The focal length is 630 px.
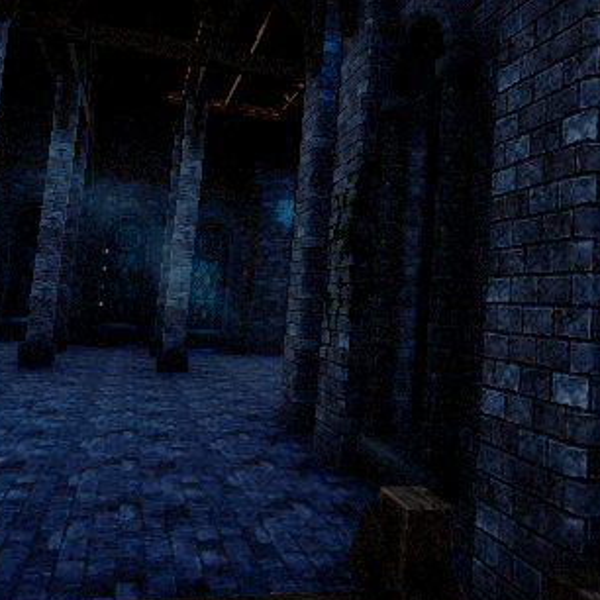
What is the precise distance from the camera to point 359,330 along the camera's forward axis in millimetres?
7156

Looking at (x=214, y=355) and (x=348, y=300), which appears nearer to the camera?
(x=348, y=300)

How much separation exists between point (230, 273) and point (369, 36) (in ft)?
54.8

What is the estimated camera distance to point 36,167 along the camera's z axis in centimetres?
2167

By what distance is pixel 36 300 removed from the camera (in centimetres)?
1456

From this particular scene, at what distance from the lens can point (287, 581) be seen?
4.28 meters

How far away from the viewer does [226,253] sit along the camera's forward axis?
78.1 feet

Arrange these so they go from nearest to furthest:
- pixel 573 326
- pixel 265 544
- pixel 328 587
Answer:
pixel 573 326 → pixel 328 587 → pixel 265 544

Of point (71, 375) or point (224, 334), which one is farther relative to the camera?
point (224, 334)

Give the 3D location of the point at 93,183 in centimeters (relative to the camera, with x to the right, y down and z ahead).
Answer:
(-731, -420, 2210)

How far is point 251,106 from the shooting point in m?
22.3

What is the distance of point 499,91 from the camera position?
4.32 metres

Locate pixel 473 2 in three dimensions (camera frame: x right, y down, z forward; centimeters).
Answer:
(154, -265, 532)

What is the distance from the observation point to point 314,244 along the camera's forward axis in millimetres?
9161

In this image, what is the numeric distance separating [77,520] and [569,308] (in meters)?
3.99

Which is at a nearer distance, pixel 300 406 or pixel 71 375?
pixel 300 406

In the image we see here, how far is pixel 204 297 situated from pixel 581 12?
20.8 m

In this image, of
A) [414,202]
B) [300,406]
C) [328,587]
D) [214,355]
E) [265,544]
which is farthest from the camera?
[214,355]

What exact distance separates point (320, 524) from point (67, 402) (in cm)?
618

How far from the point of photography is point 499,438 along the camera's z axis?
4.11 meters

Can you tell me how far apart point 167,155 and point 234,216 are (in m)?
3.28

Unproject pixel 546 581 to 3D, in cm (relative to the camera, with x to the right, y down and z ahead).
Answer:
(125, 141, 329)

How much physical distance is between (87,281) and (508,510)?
66.6 feet
